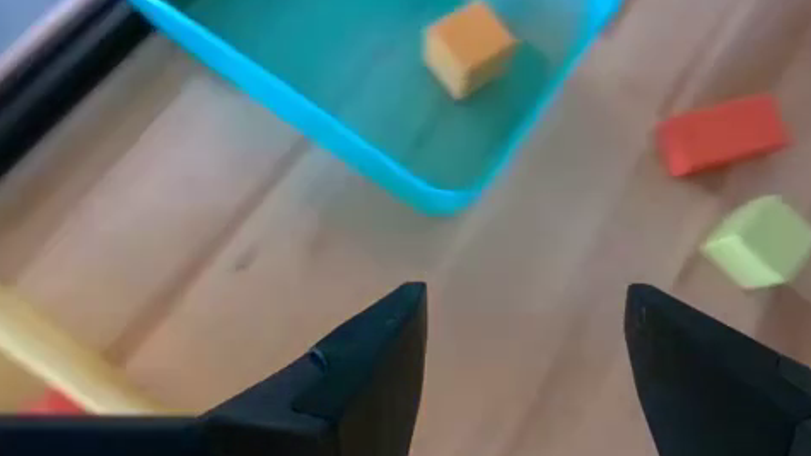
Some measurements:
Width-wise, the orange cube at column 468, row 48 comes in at 44mm.
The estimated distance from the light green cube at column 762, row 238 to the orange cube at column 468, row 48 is 157mm.
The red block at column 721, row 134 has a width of 30mm.
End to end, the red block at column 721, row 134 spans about 65mm.
